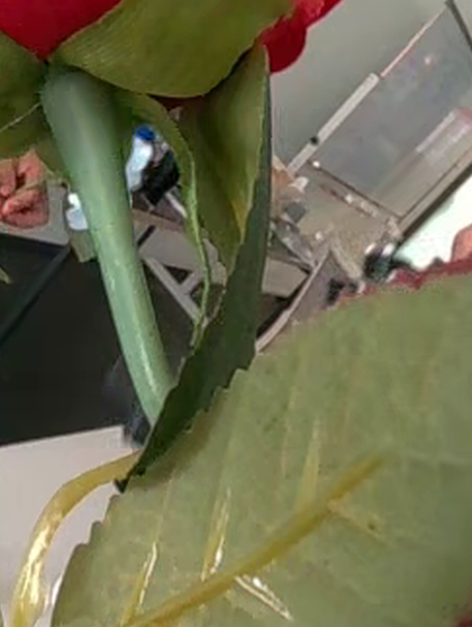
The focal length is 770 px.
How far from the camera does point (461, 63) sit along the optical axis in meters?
4.228

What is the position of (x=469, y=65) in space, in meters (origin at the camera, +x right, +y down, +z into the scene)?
(1.244, -1.336, 4.310)

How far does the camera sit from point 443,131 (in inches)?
187.81

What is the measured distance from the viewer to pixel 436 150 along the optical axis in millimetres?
4915

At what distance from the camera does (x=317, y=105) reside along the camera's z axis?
3.613 m

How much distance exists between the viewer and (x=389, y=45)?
145.00 inches

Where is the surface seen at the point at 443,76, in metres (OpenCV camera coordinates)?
(1.082, -1.243, 4.194)

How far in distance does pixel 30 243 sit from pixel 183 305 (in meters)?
0.849

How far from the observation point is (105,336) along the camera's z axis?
9.779ft

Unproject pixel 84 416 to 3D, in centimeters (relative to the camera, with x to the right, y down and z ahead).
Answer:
(-49.4, 33.6, 243.8)

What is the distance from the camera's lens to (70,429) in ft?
7.606

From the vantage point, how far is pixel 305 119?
3.627 m

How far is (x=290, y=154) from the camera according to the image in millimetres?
3762
